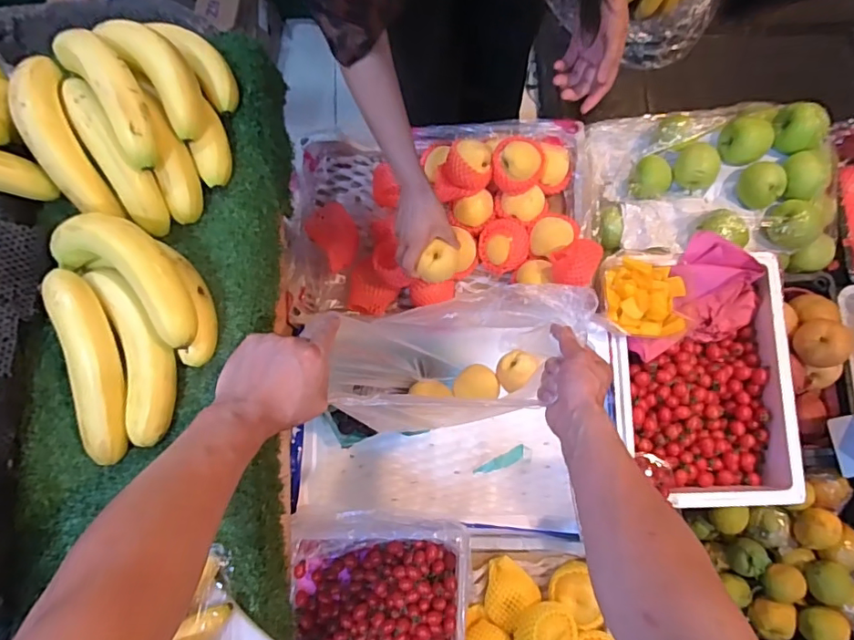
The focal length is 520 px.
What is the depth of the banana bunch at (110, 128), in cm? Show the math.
Edge pixels: (8, 102), (240, 102)
Real span ~ 22.2 cm
Apparent span = 240 - 8 = 232 px
Depth = focal length * real span / apparent span = 520 * 22.2 / 232 = 49.8 cm
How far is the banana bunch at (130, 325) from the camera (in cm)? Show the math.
Edge pixels: (89, 214), (152, 447)
Real span ~ 21.7 cm
Apparent span = sqrt((152 - 89)**2 + (447 - 214)**2) = 241 px
Depth = focal length * real span / apparent span = 520 * 21.7 / 241 = 46.8 cm
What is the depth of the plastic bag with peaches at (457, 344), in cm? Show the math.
Edge pixels: (329, 385), (593, 324)
Real span ~ 36.2 cm
Apparent span = sqrt((593 - 329)**2 + (385 - 324)**2) = 271 px
Depth = focal length * real span / apparent span = 520 * 36.2 / 271 = 69.5 cm
